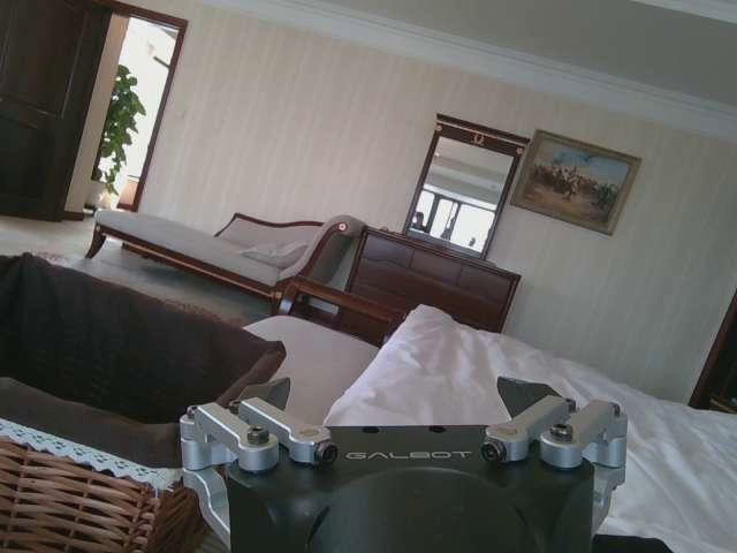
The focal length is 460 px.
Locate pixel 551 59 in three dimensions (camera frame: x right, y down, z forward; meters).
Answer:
(1.339, -1.657, 3.344)

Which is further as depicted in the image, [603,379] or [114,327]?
[603,379]

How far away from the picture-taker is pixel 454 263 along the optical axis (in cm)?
312.1

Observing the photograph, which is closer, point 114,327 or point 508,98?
point 114,327

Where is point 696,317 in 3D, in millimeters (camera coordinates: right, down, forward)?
(2427, 259, 3356)

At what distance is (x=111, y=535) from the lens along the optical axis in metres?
0.351

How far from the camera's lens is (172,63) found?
3.805 metres

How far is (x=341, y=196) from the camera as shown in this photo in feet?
12.192

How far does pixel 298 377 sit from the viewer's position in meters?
1.142

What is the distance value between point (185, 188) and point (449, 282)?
2407 millimetres

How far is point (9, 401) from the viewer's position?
0.332 m

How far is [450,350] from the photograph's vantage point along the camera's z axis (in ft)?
3.744

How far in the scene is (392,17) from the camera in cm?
348.6

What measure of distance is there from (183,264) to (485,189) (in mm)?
2305

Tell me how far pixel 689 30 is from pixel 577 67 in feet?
2.787

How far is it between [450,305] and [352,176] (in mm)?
1352

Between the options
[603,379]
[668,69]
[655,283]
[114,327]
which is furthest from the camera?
[655,283]

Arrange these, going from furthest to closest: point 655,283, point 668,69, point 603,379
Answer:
point 655,283
point 668,69
point 603,379

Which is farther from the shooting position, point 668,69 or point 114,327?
point 668,69

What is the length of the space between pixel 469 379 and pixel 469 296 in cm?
225.0

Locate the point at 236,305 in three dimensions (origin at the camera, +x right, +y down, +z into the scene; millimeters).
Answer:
(-972, 169, 3297)

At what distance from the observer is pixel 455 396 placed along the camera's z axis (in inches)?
29.95

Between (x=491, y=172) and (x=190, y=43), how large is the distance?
2735 millimetres
